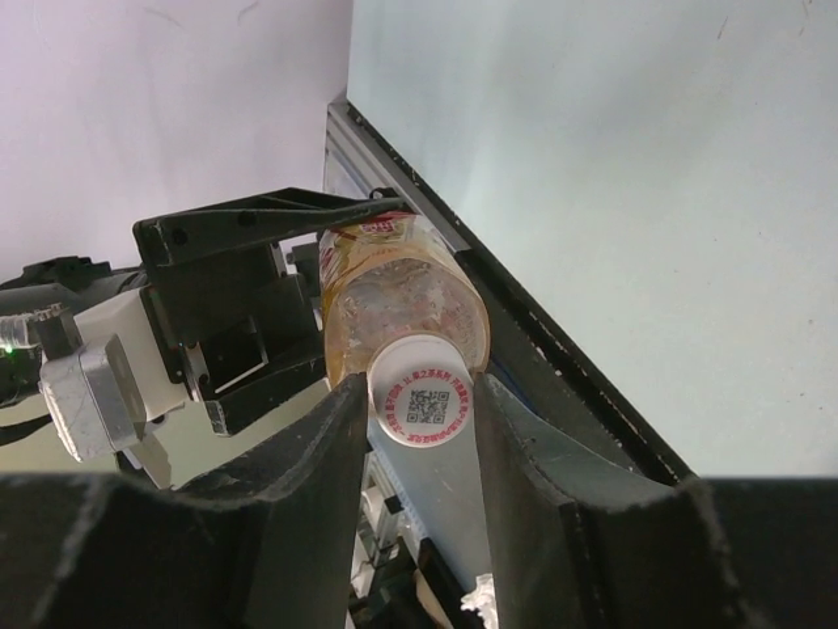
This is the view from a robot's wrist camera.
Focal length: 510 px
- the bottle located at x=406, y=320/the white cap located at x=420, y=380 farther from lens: the bottle
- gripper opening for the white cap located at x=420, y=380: 2.8 cm
